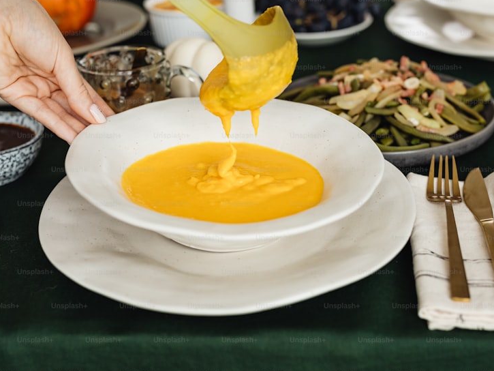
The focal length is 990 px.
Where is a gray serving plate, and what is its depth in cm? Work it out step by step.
Position in the image: (442, 150)
Opposite edges: (287, 91), (489, 138)
Span in the image = √((489 − 287)² + (138 − 91)²) = 207 px
Physical span ≈ 19.1 cm
Distance from the camera = focal length × physical span / span in the image = 990 × 19.1 / 207 = 91.3 cm
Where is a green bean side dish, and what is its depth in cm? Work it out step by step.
Position in the image: (398, 101)
Opposite edges: (287, 89), (484, 118)
Span in the image = √((484 − 287)² + (118 − 89)²) = 199 px
Physical span ≈ 19.6 cm
Distance from the camera = focal length × physical span / span in the image = 990 × 19.6 / 199 = 97.5 cm
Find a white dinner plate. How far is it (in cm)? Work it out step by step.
Position in the image: (221, 274)
Opposite edges: (50, 260), (407, 241)
Span in the image = √((407 − 50)² + (260 − 241)²) = 358 px
Physical span ≈ 27.0 cm
Distance from the camera = focal length × physical span / span in the image = 990 × 27.0 / 358 = 74.7 cm
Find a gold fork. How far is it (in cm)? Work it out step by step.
Position in the image: (452, 229)
Opposite edges: (439, 157), (462, 300)
Span in the image = √((462 − 439)² + (300 − 157)²) = 145 px
Physical span ≈ 10.9 cm
Distance from the camera = focal length × physical span / span in the image = 990 × 10.9 / 145 = 74.4 cm
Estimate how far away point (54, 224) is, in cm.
79.3
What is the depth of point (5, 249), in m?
0.810
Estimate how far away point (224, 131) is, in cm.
89.1
